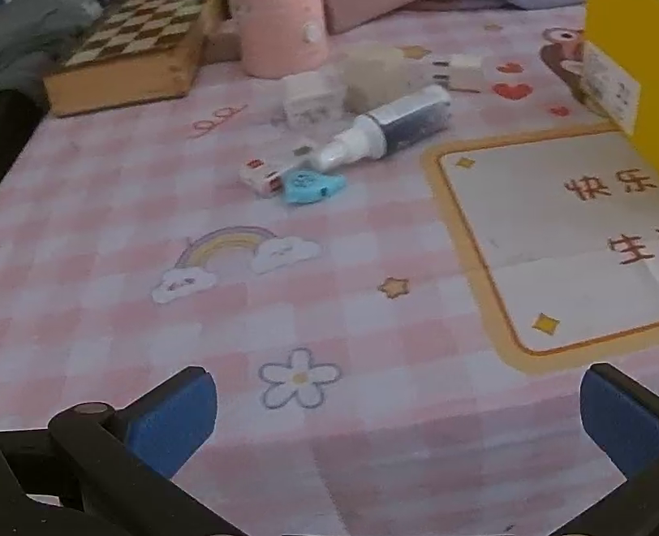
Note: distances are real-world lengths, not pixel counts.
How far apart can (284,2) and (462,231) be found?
0.285 meters

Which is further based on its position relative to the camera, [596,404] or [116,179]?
[116,179]

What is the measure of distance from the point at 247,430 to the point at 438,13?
549 mm

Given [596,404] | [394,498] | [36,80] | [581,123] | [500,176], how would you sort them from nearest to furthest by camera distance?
[596,404] < [394,498] < [500,176] < [581,123] < [36,80]

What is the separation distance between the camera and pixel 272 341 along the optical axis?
31.4 centimetres

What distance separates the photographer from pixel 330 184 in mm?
398

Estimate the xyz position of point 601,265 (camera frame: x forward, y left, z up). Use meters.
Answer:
(0.320, -0.154, 0.000)

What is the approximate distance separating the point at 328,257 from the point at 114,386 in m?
0.143

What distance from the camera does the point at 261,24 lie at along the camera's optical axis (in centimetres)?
51.8

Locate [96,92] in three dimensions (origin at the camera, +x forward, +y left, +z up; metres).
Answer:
(0.540, 0.229, 0.164)

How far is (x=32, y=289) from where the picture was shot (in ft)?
1.207

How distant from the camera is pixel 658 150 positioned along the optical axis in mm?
369

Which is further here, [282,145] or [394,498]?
[282,145]

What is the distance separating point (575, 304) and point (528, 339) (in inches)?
1.43

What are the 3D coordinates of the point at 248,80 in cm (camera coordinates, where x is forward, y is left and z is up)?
(55.6, 8.0, 17.6)

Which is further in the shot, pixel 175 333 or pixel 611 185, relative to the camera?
pixel 611 185

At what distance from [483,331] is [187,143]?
0.975 ft

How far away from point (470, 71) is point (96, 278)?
0.336 metres

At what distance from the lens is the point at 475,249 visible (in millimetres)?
344

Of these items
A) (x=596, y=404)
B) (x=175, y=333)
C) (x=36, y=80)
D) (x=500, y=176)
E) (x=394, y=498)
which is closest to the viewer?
(x=596, y=404)

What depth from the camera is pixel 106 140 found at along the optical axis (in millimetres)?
506

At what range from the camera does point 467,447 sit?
274 mm

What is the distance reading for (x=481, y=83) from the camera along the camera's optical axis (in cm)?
48.4
